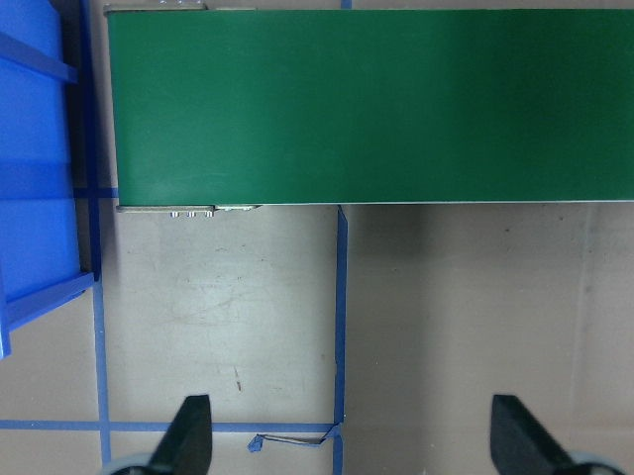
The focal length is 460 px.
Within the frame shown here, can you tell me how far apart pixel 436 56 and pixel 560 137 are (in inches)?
4.71

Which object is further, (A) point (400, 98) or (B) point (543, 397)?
(B) point (543, 397)

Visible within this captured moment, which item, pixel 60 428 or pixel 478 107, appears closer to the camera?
pixel 478 107

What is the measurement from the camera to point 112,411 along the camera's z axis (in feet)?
1.547

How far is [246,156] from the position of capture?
37.1cm

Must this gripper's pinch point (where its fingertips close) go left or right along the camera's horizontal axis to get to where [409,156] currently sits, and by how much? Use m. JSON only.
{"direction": "right", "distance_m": 0.060}

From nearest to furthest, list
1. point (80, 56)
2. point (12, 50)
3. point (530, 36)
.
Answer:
1. point (12, 50)
2. point (530, 36)
3. point (80, 56)

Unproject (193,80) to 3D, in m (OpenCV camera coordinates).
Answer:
(-0.100, -0.126, 0.364)

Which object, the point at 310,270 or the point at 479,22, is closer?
the point at 479,22

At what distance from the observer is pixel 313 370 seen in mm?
466

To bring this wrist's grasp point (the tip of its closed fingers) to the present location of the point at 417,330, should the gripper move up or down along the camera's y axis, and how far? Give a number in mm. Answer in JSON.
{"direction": "down", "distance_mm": 34}

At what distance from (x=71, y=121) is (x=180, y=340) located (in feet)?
0.773

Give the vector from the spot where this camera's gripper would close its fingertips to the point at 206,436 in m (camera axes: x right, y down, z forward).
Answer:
(-0.047, 0.003, -0.020)

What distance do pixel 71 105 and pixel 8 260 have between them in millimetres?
169

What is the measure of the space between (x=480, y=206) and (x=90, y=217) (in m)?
0.379

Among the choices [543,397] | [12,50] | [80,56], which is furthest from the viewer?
[543,397]

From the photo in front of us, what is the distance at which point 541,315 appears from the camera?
18.11 inches

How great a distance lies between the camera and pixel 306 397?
1.542ft

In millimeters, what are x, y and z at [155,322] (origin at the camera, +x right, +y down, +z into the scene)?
(-165, 83, 460)

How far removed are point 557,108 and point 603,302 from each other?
0.698 ft

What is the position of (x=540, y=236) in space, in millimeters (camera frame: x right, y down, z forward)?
(216, -3, 450)

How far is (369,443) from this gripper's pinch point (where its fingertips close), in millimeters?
355

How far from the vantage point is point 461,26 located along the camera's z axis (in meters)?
0.359

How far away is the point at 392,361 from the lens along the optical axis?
0.466 m

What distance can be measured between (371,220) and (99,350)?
0.995 feet

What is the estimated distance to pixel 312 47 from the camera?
0.361 meters

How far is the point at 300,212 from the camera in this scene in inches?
17.55
